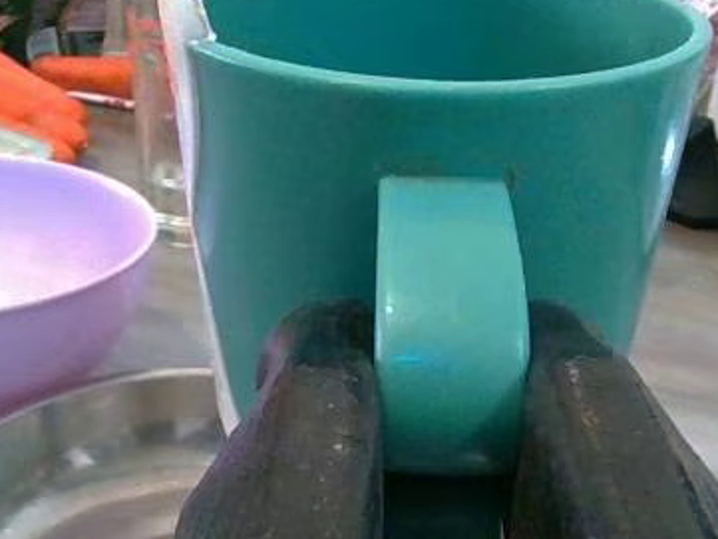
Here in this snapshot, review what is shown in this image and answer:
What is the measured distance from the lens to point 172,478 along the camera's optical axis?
24.8 cm

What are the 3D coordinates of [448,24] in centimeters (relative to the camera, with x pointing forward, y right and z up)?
(16.6, 1.8, 4.9)

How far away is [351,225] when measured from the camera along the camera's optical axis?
0.096 meters

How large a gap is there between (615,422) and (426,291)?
0.069ft

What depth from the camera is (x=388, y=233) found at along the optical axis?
83 mm

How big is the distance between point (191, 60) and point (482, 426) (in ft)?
0.200

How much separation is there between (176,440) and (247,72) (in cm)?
18.3

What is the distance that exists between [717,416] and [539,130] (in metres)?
0.286

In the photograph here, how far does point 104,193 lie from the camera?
31.9cm

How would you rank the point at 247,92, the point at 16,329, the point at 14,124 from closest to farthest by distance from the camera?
1. the point at 247,92
2. the point at 16,329
3. the point at 14,124

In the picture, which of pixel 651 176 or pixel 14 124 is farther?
pixel 14 124

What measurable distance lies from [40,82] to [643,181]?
0.537m

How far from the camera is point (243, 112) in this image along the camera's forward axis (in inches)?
3.85

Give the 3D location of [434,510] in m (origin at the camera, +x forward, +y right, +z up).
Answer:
(0.081, 0.008, -0.024)

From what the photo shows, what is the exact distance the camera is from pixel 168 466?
0.251 metres

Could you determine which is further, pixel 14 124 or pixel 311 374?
pixel 14 124

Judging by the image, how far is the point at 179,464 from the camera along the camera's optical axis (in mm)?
251

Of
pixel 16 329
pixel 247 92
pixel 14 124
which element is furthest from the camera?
pixel 14 124

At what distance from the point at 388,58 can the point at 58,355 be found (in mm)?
139

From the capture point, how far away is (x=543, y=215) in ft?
0.317

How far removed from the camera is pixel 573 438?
0.065 m

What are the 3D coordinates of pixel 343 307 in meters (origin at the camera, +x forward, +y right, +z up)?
(0.090, -0.002, -0.004)

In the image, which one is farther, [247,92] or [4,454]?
[4,454]
